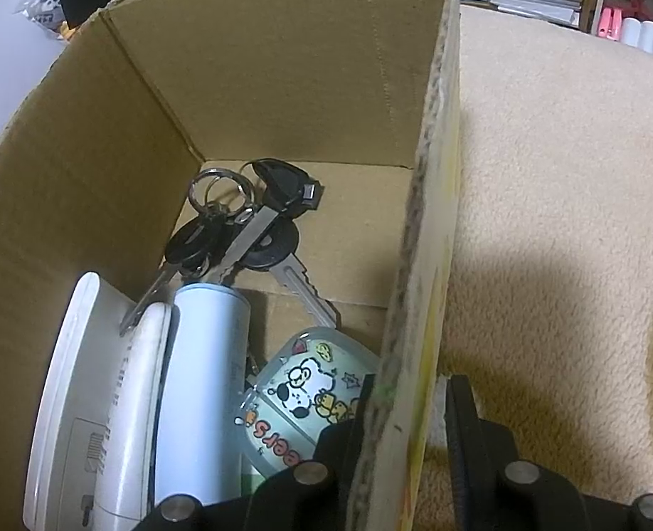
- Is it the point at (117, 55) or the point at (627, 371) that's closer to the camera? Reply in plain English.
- Weighing the point at (117, 55) against the point at (627, 371) for camera distance, the nearer is the point at (627, 371).
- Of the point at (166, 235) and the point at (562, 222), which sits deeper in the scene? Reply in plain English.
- Of the point at (166, 235) and the point at (562, 222), the more remote from the camera is the point at (166, 235).
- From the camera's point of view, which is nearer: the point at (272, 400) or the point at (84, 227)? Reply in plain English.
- Of the point at (272, 400) and the point at (84, 227), the one in front from the camera's view is the point at (272, 400).
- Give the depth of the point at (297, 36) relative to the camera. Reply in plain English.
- Relative to the camera, the point at (297, 36) sits at a depth of 143 mm.
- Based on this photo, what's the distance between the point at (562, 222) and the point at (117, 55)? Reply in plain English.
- The actual distance between the point at (562, 222) and the point at (117, 55) is close to 209 mm.
